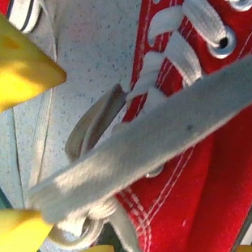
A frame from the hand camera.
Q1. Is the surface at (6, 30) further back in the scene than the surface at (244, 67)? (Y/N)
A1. Y.

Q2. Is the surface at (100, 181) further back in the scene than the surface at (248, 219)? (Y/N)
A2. N.

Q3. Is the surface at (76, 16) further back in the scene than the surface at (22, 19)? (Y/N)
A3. N.

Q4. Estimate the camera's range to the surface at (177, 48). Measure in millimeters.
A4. 101mm.

